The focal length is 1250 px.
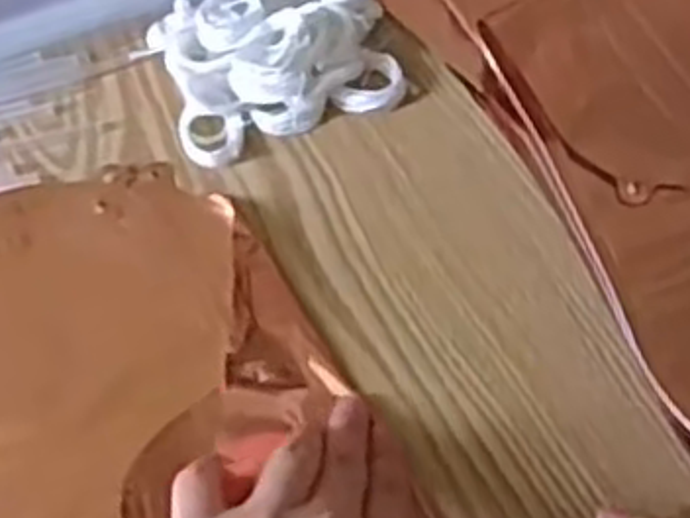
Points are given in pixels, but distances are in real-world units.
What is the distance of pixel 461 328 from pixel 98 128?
19.5 centimetres

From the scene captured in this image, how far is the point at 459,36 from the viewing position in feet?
1.859

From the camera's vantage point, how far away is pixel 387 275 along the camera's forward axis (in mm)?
513

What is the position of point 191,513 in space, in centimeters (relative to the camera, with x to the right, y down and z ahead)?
(-4.9, 8.2, 41.7)

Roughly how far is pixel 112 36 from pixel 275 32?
3.61 inches

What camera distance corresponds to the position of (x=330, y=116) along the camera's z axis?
56.0 cm

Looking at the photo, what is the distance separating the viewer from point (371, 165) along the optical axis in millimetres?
543

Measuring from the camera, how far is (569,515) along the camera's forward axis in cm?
45.1

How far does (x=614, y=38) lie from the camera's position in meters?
0.535

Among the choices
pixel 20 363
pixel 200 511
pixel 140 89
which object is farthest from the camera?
pixel 140 89

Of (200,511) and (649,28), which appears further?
(649,28)

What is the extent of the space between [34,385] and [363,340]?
131mm

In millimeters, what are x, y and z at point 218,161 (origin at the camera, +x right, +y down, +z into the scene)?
(-54, -42, 549)

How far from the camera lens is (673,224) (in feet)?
1.634

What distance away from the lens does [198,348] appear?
502 mm

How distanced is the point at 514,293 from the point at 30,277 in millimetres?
201

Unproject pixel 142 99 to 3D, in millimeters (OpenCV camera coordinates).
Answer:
(-92, -73, 578)

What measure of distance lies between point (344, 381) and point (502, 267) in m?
0.080

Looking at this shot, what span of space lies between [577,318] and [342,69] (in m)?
0.155

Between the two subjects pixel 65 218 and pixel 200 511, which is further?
pixel 65 218

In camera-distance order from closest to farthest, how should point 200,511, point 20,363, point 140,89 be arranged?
point 200,511 → point 20,363 → point 140,89

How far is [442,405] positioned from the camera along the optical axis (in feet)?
1.571
